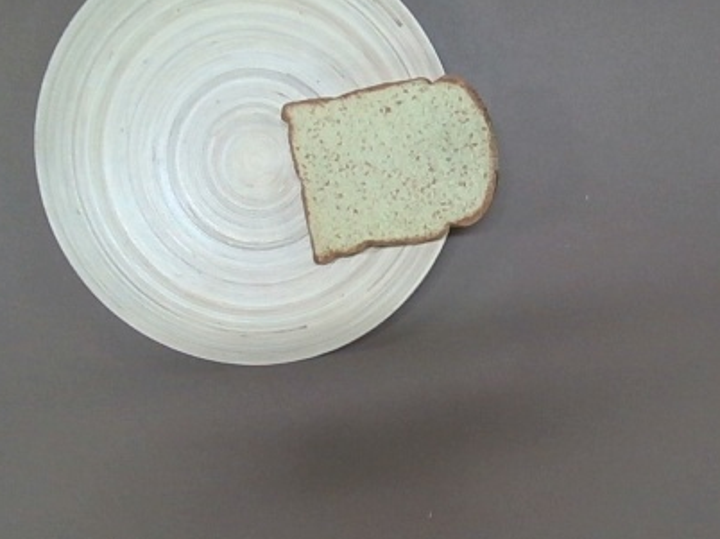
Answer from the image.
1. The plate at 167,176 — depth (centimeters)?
Approx. 52.3 centimeters
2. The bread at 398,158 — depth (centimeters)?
Approx. 48.5 centimeters
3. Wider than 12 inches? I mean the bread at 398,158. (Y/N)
N
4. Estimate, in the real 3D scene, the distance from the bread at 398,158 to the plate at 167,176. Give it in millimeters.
Approx. 179 millimeters
